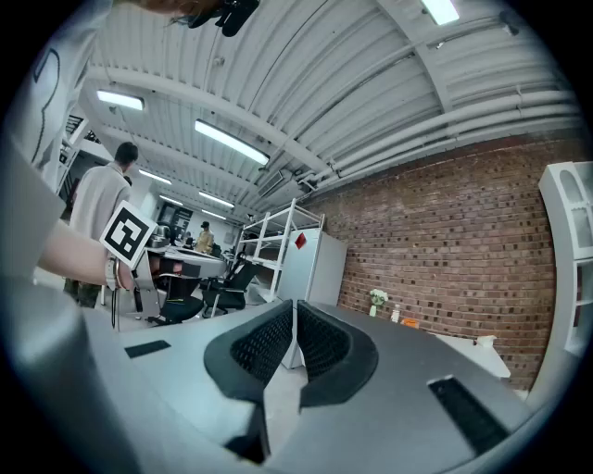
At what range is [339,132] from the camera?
1615 mm

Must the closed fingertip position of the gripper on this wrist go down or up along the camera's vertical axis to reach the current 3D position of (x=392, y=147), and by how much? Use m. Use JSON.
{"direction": "up", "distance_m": 1.044}

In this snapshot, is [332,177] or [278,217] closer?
[332,177]

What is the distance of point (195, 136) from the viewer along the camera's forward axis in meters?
2.054

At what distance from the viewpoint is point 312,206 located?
106.34 inches

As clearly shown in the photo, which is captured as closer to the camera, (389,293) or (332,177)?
(389,293)

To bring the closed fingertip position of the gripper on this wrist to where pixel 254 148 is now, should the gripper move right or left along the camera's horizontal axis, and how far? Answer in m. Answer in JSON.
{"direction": "left", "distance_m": 0.583}

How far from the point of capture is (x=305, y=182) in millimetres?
2356

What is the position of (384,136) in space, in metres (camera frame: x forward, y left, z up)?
(1.426, -1.153, 1.280)

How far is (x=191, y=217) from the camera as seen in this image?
447.7 cm

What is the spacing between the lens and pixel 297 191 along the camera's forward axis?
9.043ft

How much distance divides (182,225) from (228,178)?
9.783 feet

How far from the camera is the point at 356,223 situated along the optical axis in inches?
68.62

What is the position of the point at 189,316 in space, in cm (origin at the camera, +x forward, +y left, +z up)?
(97.1, 95.3, -73.5)

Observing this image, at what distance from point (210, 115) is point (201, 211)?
3883mm

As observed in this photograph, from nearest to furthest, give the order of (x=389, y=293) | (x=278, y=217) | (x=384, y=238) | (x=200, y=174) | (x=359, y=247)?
(x=389, y=293) < (x=384, y=238) < (x=359, y=247) < (x=278, y=217) < (x=200, y=174)

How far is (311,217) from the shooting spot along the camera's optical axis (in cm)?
211.1

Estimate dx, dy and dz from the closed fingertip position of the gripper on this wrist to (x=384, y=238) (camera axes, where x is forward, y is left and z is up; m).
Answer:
(1.263, -0.964, 0.010)

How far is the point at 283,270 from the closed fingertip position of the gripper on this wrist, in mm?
1599

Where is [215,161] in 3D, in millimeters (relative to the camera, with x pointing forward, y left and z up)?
(2805, 1883, 1714)

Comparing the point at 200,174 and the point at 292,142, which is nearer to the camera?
the point at 292,142

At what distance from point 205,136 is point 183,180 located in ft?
9.522

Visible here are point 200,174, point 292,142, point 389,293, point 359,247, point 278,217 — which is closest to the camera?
point 389,293

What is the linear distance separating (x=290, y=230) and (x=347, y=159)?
4.041ft

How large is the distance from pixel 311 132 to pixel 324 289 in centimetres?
205.4

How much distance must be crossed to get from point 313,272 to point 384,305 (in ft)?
2.585

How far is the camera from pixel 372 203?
162.1cm
